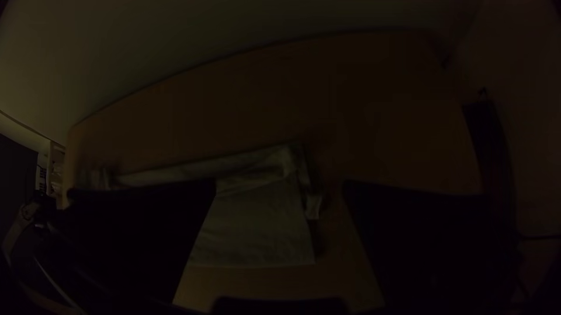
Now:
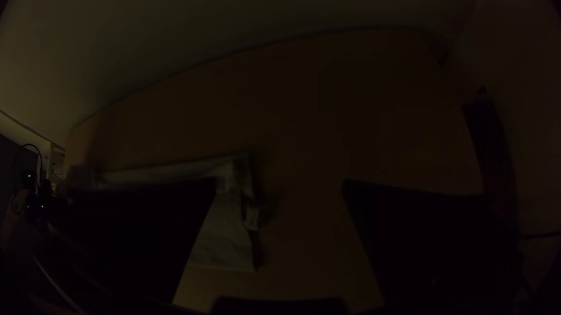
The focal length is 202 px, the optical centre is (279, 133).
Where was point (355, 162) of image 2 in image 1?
[359, 166]
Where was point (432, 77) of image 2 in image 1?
[435, 81]
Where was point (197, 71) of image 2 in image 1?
[200, 71]
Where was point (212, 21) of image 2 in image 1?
[215, 21]
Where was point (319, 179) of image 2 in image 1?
[324, 183]
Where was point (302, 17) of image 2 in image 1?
[307, 17]
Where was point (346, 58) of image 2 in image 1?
[351, 60]
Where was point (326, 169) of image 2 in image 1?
[330, 173]
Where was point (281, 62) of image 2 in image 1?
[285, 63]
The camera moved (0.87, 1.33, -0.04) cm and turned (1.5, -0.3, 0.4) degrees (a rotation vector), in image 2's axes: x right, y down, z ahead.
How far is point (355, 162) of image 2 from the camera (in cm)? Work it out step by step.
Match in image 1: (359, 166)
Lens distortion: too large to triangulate
Depth ≈ 26.5 cm
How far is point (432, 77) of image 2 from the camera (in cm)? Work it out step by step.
Match in image 1: (435, 81)
Lens distortion: too large to triangulate
Depth ≈ 28.2 cm
